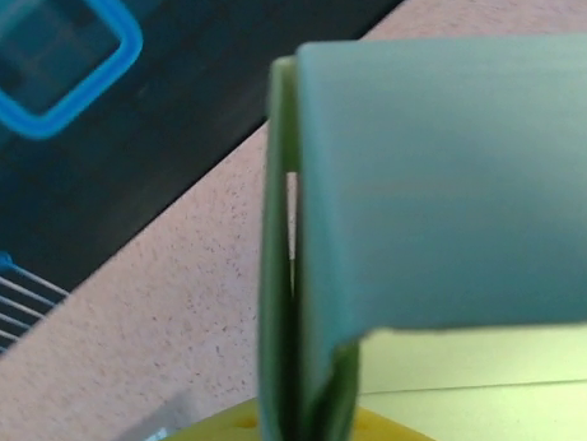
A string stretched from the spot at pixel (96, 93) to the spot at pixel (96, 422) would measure 0.289 m.
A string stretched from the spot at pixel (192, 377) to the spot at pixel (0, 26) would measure 0.308 m.
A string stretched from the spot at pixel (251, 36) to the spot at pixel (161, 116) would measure 0.114 m.
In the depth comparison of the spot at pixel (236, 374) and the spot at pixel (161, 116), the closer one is the spot at pixel (236, 374).
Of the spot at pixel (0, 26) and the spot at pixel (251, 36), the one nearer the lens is the spot at pixel (0, 26).
